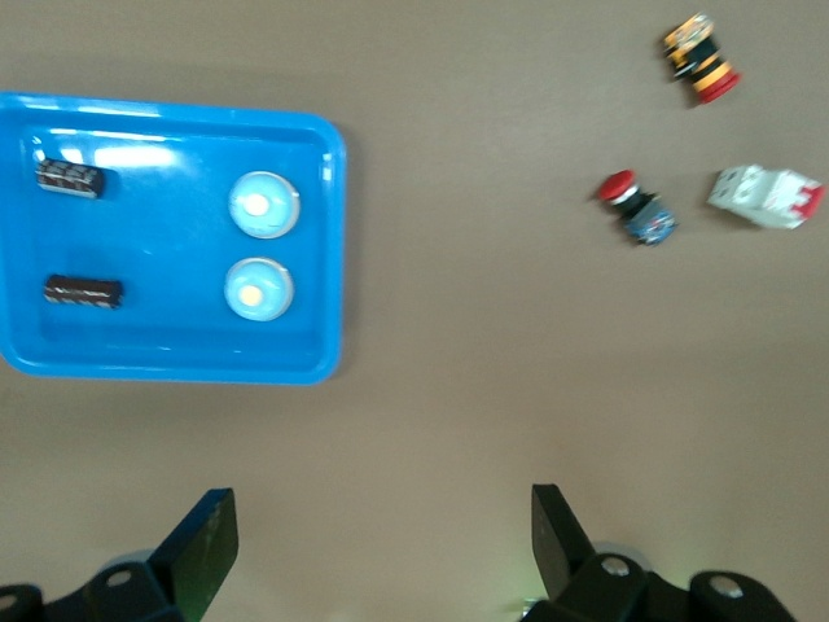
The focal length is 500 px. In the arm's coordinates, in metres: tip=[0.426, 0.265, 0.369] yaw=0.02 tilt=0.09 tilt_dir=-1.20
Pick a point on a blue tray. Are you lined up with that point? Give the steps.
Blue tray: at (159, 232)
Where the gripper would land: (391, 297)
Gap right in the image ≈ -0.233 m
Gap up in the image ≈ 0.074 m
Image right, in the arm's axes = (cos(yaw), sin(yaw)) = (cos(0.02), sin(0.02)) = (1.000, 0.020)
Image up, in the arm's axes = (-sin(yaw), cos(yaw)) = (-0.020, 1.000)
Move = gap right × image right + gap up × image up = -0.233 × (1.000, 0.020) + 0.074 × (-0.020, 1.000) = (-0.234, 0.069) m
Goal = tip + move = (0.426, 0.265) + (-0.234, 0.069) = (0.192, 0.334) m
Distance to move = √((-0.234)² + 0.069²) = 0.244 m
Lined up (within 0.02 m)? 0.244 ≥ 0.02, so no
